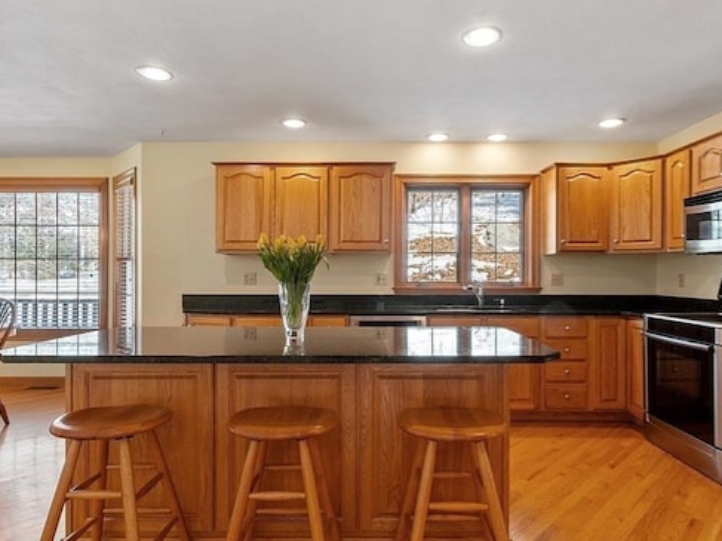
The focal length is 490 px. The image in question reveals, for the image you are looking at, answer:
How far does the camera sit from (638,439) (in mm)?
3514

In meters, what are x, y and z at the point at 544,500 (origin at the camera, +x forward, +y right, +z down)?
(2.60, 1.00, 1.25)

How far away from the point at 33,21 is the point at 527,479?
11.7 ft

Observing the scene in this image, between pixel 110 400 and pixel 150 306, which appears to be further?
pixel 150 306

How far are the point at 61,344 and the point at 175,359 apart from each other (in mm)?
658

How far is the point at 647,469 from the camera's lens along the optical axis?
9.78ft

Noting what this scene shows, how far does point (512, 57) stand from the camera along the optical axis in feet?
8.57

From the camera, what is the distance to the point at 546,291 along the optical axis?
445cm

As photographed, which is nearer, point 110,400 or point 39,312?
point 110,400

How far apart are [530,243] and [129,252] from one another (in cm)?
391

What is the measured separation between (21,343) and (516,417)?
5137 millimetres

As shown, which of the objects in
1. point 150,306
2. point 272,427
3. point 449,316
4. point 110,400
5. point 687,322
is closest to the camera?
point 272,427

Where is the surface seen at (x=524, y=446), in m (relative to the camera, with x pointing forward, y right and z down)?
(3.41, 1.17, 1.25)

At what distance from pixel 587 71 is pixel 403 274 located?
2368 mm

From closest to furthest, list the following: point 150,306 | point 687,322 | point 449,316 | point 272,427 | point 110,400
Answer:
point 272,427
point 110,400
point 687,322
point 449,316
point 150,306

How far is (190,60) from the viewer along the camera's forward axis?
2810mm

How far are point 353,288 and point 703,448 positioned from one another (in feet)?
9.64

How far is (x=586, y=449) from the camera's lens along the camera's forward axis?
10.9 feet

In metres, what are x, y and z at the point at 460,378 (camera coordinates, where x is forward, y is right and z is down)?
(2.06, 0.43, 0.46)

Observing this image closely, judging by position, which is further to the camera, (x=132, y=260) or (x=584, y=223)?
(x=132, y=260)

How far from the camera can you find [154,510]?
2156 mm

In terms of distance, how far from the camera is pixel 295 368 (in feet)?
6.89

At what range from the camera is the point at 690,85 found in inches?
116
